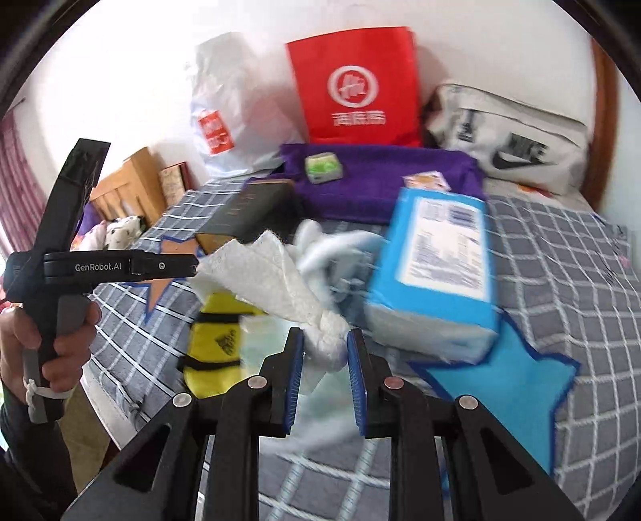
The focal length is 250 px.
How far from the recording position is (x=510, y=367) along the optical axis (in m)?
0.146

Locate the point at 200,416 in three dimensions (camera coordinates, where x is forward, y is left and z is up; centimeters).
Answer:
(6.1, 4.0, -4.6)

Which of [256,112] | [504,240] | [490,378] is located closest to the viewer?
[490,378]

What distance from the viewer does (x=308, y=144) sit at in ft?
1.541

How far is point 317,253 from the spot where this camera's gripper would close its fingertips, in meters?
0.086

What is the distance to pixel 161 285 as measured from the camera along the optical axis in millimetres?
290

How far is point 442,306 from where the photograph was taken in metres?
0.143

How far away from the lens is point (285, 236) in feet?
1.000

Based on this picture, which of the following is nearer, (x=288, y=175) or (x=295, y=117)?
(x=288, y=175)

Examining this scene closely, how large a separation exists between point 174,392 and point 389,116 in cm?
50.9

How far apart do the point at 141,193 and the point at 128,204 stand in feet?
0.934

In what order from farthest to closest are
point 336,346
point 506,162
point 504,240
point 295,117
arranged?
1. point 295,117
2. point 506,162
3. point 504,240
4. point 336,346

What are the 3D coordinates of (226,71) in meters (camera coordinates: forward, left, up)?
(0.316, 0.185, 0.372)

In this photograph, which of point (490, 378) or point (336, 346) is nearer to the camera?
point (336, 346)

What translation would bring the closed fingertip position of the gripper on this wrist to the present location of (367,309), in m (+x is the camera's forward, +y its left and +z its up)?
(0.034, -0.027, 0.012)

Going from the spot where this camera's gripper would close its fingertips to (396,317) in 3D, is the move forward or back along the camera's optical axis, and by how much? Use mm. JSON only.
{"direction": "forward", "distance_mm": 25}

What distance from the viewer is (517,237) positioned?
9.53 inches

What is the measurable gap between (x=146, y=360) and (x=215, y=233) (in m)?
0.166

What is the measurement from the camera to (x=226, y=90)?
0.340 meters

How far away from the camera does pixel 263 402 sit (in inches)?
2.79

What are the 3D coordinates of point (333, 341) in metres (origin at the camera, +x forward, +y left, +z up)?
(0.114, -0.004, -0.033)

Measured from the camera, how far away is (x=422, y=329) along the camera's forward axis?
0.503ft

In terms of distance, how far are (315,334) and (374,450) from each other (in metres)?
0.100

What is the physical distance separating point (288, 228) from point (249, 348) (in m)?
0.179

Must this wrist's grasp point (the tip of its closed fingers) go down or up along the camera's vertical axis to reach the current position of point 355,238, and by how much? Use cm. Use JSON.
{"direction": "up", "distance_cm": 6.6}

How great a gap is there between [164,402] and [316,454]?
15.0cm

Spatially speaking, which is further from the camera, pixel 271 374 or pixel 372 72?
pixel 372 72
